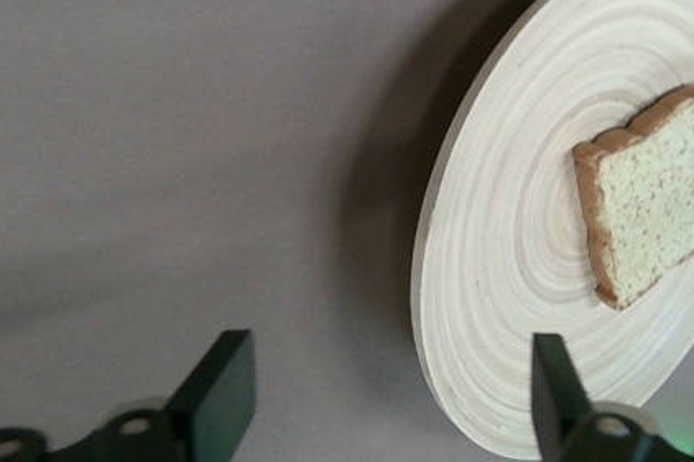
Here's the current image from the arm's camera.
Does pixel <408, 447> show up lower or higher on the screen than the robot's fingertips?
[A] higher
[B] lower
[B]

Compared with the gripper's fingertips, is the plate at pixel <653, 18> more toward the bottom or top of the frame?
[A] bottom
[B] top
[B]

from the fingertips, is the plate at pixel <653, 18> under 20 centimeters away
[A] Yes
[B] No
[B]

